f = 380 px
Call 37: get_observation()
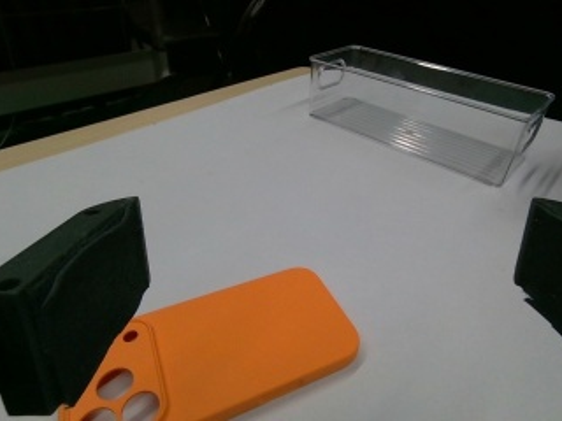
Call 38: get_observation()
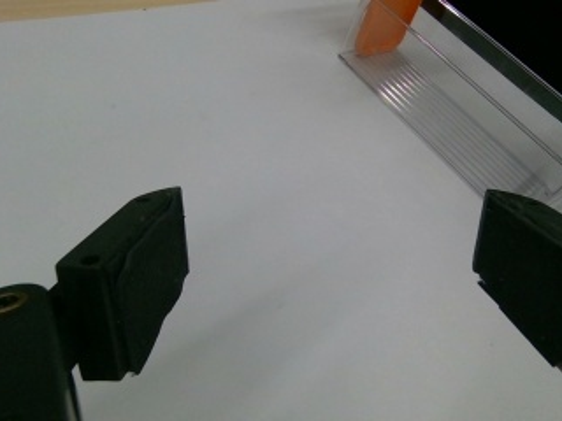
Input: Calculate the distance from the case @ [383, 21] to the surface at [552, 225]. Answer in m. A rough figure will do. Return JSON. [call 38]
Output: {"value_m": 0.39}
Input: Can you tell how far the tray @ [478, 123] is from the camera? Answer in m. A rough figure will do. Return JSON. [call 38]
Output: {"value_m": 0.41}
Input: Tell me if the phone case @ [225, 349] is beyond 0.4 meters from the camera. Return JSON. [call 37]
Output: {"value": false}
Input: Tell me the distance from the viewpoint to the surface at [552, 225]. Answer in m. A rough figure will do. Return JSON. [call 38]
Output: {"value_m": 0.08}
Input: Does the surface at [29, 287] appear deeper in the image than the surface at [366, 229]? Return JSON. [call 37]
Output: {"value": false}
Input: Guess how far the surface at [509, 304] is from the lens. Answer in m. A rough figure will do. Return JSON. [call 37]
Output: {"value_m": 0.25}
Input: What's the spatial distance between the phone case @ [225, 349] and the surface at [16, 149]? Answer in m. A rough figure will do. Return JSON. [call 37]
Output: {"value_m": 0.40}
